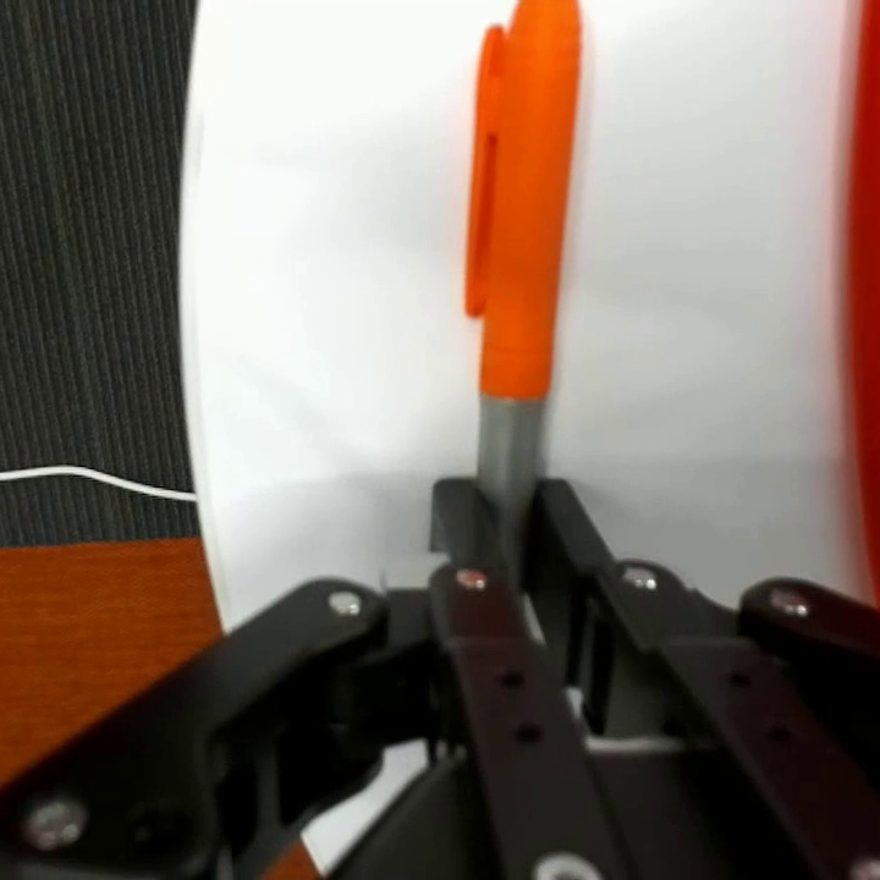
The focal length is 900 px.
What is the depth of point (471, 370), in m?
0.17
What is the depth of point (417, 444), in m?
0.17
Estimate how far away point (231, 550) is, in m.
0.18
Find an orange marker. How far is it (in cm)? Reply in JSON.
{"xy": [528, 71], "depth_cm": 14.2}
